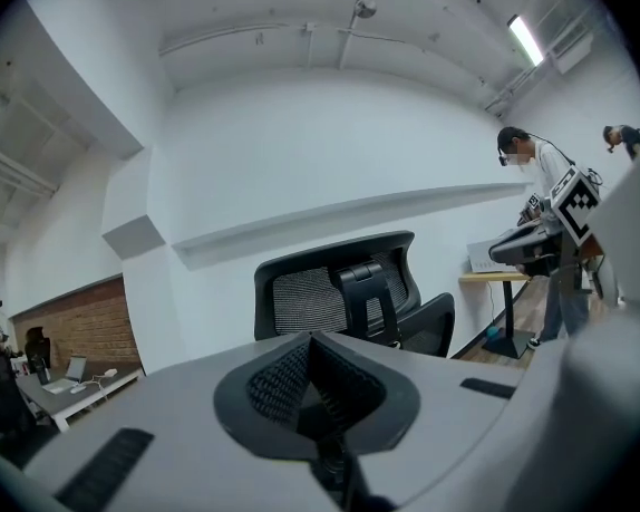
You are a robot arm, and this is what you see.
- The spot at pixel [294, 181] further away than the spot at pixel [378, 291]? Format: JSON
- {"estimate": true}
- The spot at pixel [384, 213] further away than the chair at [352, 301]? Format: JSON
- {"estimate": true}
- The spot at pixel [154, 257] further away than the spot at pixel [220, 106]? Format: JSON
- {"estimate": false}
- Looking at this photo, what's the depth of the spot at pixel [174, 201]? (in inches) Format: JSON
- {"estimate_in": 31.7}
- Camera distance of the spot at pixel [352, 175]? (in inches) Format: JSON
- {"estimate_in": 41.0}
